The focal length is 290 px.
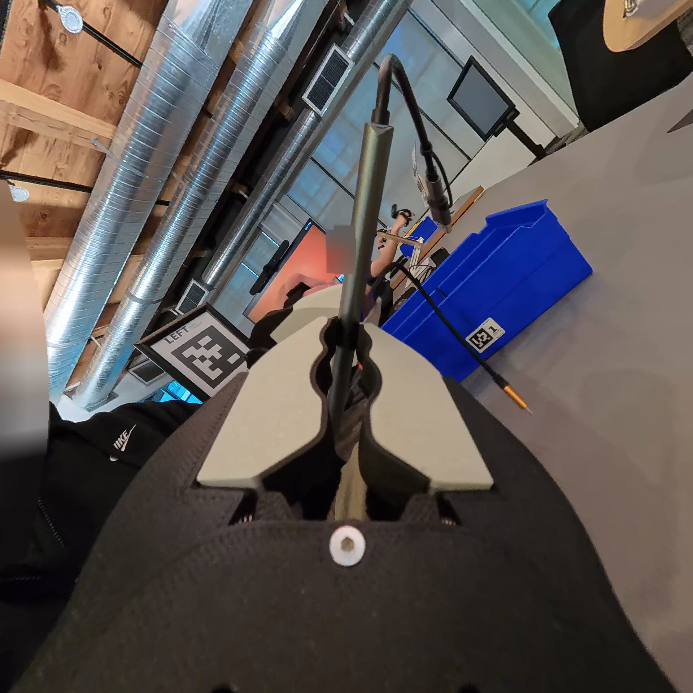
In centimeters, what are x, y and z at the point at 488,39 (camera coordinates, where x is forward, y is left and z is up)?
(372.7, -182.5, 394.0)

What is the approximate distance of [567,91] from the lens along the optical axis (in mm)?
3806

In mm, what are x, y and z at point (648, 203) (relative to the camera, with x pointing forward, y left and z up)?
(342, -355, 169)

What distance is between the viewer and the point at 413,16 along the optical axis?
4028 mm

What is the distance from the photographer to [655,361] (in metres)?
0.21

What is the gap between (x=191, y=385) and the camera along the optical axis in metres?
0.78

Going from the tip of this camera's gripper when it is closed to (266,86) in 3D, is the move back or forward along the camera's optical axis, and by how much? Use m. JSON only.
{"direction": "forward", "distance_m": 2.614}

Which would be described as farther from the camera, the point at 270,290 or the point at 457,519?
the point at 270,290

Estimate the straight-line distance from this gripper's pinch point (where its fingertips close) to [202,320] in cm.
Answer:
86.7

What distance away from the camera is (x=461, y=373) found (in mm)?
398

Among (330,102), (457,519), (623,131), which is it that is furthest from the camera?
(330,102)

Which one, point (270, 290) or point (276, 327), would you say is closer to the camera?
point (276, 327)

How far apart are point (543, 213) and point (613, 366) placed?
193 millimetres

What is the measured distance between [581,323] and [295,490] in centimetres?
34.2

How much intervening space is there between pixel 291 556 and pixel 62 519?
442 millimetres

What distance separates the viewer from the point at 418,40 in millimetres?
4116

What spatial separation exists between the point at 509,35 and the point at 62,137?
5.13 m

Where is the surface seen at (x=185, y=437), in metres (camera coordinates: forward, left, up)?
(0.073, 0.040, -0.023)

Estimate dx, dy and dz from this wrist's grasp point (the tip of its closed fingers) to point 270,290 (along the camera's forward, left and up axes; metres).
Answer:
(3.936, 1.062, 0.783)

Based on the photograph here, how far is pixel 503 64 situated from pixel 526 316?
17.842 feet

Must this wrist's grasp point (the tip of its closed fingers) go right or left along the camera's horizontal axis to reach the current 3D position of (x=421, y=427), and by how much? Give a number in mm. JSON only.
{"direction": "right", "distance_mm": 19}

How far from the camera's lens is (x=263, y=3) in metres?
2.55

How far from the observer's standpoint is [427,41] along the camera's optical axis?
4.11 meters

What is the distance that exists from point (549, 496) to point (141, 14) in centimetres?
374.4

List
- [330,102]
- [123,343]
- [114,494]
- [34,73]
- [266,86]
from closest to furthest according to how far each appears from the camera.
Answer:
[114,494]
[34,73]
[266,86]
[330,102]
[123,343]

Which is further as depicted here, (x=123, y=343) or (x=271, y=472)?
(x=123, y=343)

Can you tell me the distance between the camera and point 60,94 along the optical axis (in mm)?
2176
